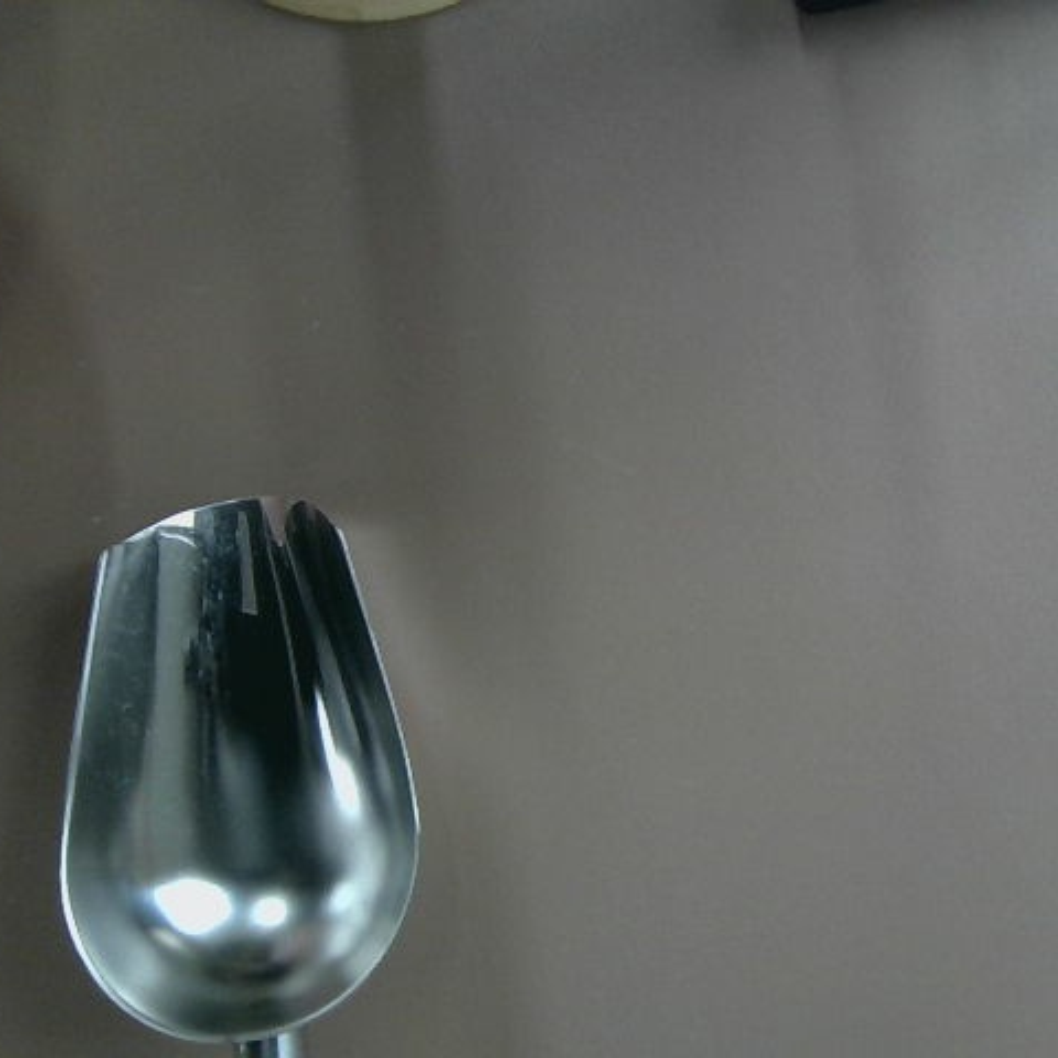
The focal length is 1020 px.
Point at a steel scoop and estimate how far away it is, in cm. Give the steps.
Location: (232, 792)
Endpoints: (70, 765), (413, 788)
Size in the image = sqrt((413 - 70)^2 + (788 - 765)^2) = 344 px
Physical size ≈ 9.5 cm
Depth = focal length * physical size / size in the image = 1020 * 9.5 / 344 = 28.2 cm
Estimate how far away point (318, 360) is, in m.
0.31
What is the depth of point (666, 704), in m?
0.32
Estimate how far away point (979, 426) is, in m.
0.32
